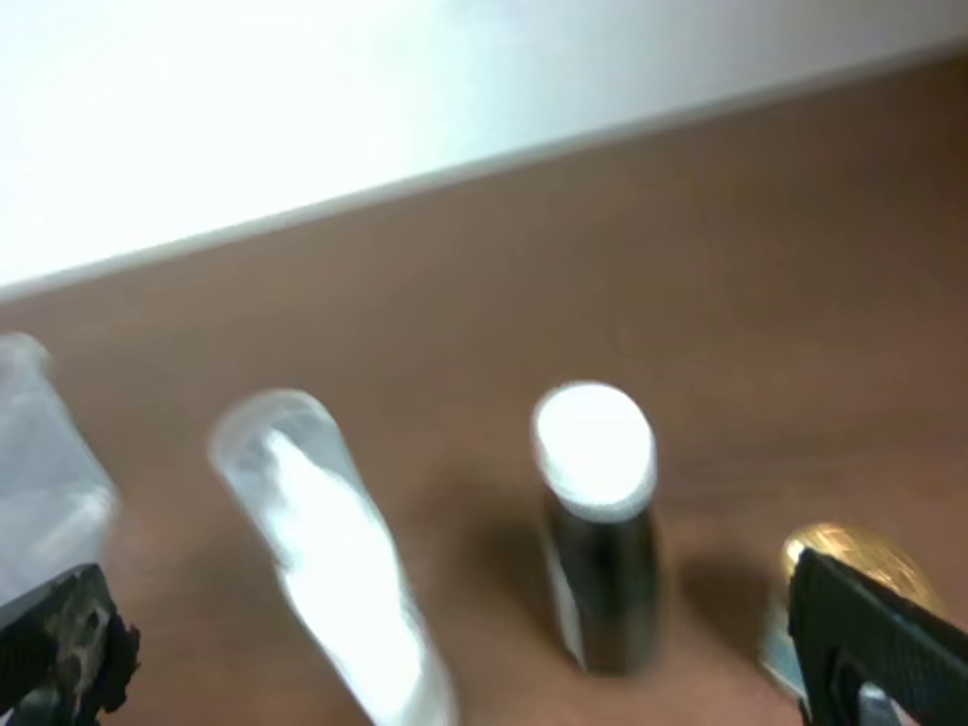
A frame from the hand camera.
How far ahead of the fingertips is the white bottle located at x=341, y=555, measured along the gripper's pointing direction?
A: 0.059 m
B: 0.029 m
A

Is the white bottle located at x=341, y=555 sitting left or right of the fingertips?
A: right
B: left
B

